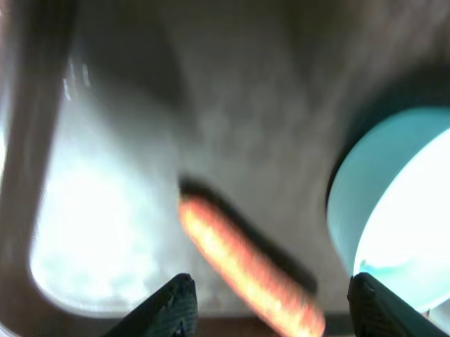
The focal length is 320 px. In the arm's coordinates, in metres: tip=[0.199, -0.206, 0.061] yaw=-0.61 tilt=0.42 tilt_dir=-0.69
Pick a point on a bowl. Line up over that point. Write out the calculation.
Bowl: pixel (443, 205)
Going straight down, the gripper lands at: (209, 186)
Offset right in the image ≈ 0.147 m
Offset up in the image ≈ -0.038 m
Image right, in the arm's axes = (cos(yaw), sin(yaw)) = (cos(-0.61), sin(-0.61)) = (0.820, -0.573)
Image up, in the arm's axes = (-sin(yaw), cos(yaw)) = (0.573, 0.820)
Move = offset right · image right + offset up · image up = 0.147 · (0.820, -0.573) + (-0.038) · (0.573, 0.820) = (0.099, -0.115) m
Goal = tip + move = (0.199, -0.206) + (0.099, -0.115) = (0.298, -0.321) m
Length of the move = √(0.099² + (-0.115)²) = 0.152 m
Already lined up (within 0.02 m)? 0.152 ≥ 0.02, so no
